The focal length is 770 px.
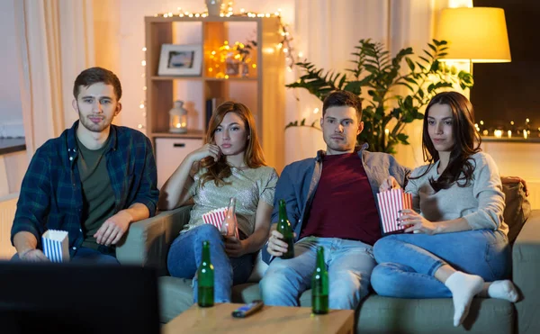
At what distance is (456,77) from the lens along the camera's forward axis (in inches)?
182

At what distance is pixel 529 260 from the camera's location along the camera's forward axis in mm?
2656

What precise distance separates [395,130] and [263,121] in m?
0.97

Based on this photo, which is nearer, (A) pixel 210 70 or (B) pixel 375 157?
(B) pixel 375 157

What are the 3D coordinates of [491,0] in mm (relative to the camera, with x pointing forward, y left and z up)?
(4641, -1334, 1002)

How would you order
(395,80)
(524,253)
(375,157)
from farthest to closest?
(395,80), (375,157), (524,253)

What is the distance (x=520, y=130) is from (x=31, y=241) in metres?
3.03

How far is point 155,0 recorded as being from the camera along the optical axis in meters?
5.64

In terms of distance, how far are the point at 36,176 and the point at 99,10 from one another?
245 cm

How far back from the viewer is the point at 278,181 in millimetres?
3195

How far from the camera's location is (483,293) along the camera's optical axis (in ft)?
8.75

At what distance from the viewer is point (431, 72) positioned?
4.39 m

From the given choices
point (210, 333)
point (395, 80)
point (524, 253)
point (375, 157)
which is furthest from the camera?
point (395, 80)

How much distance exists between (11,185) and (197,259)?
219 cm

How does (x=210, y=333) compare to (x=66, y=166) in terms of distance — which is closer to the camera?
(x=210, y=333)

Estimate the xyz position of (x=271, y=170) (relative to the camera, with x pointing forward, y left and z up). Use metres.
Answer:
(3.26, -0.01, -0.02)

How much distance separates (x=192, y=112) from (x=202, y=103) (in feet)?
0.57

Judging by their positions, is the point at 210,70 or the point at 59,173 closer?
the point at 59,173

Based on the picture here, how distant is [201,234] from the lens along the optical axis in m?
2.90

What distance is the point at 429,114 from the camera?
9.90 feet

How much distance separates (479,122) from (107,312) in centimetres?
393

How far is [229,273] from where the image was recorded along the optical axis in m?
2.77

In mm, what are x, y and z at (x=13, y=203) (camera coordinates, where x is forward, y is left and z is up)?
(4266, 1421, -199)
